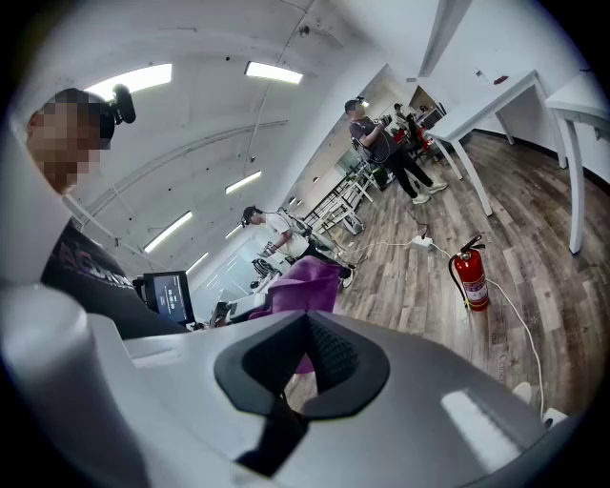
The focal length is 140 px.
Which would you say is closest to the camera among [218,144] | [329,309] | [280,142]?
[329,309]

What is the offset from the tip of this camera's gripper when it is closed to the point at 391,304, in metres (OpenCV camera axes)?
(0.694, 0.479, 0.947)

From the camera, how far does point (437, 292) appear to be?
0.785 m

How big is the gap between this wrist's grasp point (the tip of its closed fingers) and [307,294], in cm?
6.8

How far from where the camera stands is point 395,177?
3.442 metres

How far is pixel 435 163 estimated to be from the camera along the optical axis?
6.814ft

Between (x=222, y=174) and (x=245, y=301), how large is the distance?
178.00 inches

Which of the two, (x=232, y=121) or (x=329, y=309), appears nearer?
(x=329, y=309)

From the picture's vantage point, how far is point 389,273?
1.352 metres

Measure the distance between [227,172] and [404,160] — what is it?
13.902 ft

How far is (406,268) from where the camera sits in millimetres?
1200

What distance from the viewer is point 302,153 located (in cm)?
401.2

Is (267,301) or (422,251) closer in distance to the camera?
(267,301)

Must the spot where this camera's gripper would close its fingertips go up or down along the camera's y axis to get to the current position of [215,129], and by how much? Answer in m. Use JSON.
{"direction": "up", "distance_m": 2.215}

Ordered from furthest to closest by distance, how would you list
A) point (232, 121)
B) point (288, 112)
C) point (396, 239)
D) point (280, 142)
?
1. point (280, 142)
2. point (288, 112)
3. point (232, 121)
4. point (396, 239)

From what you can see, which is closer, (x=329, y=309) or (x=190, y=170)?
(x=329, y=309)

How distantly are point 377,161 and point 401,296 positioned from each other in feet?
5.269

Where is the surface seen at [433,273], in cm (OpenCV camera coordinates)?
(97.7, 25.3, 91.5)

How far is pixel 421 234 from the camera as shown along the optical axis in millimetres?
1317

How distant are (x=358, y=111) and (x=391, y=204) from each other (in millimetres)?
1783

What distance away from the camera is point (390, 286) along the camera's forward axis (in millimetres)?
1212

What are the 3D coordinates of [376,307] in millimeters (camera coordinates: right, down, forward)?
(605, 601, 1168)

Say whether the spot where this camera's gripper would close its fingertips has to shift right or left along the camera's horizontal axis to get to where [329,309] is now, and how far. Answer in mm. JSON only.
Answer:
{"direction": "right", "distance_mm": 32}

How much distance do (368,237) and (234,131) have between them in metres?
3.479

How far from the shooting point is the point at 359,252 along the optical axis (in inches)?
87.96

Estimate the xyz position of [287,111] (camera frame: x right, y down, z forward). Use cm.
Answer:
(-58.9, -350.2, 310.8)

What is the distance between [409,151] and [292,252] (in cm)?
382.5
